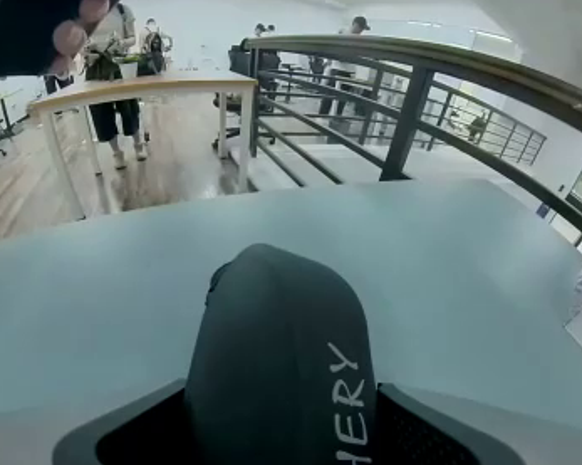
true distance the surface at (161, 351) to the surface at (140, 148): 2572 mm
front-most of the surface at (405, 313), the surface at (140, 148): the surface at (405, 313)
spatial distance the surface at (405, 313) to the surface at (193, 173): 2126 mm
3D distance between the surface at (161, 133) and the surface at (267, 449): 3273 mm
sensor-to-surface at (161, 133) distance: 2703 mm
distant one of the surface at (359, 41), the surface at (161, 351): the surface at (359, 41)
sensor-to-surface at (267, 449) distance: 72 mm
range to the surface at (193, 173): 2011 mm
